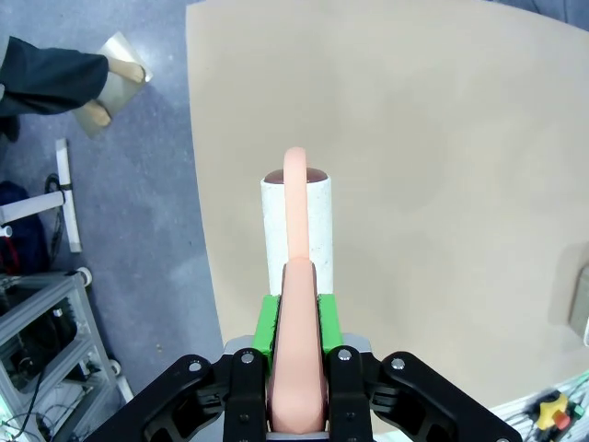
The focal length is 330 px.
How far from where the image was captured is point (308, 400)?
9.4 centimetres

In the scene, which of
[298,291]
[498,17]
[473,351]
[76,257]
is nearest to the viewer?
[298,291]

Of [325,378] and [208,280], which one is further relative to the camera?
[208,280]

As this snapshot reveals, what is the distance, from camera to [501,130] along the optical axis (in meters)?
0.336

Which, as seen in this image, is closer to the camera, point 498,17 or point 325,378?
point 325,378

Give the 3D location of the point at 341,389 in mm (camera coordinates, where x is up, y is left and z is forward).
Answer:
(-48, -14, 91)

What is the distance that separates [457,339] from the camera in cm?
39.4

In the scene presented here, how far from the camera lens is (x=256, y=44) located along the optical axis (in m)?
0.322

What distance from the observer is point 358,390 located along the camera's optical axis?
90 millimetres

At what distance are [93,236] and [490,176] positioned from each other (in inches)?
57.24

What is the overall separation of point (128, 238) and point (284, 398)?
1.372 metres

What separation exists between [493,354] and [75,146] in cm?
155.9

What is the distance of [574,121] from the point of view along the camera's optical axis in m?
0.328

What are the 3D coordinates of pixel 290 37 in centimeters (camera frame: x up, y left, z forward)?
(20.2, 0.4, 32.0)

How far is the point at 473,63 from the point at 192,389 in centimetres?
41.0

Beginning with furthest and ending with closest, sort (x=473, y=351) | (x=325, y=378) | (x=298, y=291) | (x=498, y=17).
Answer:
(x=473, y=351)
(x=498, y=17)
(x=298, y=291)
(x=325, y=378)

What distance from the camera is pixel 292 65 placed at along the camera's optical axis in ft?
1.073

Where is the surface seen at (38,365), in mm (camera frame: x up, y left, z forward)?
(-665, 1225, 1165)

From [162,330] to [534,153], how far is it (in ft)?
4.820

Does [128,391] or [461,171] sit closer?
[461,171]

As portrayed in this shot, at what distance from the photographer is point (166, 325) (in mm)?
1362

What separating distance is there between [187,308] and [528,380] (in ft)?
4.118

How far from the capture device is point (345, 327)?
0.389 metres
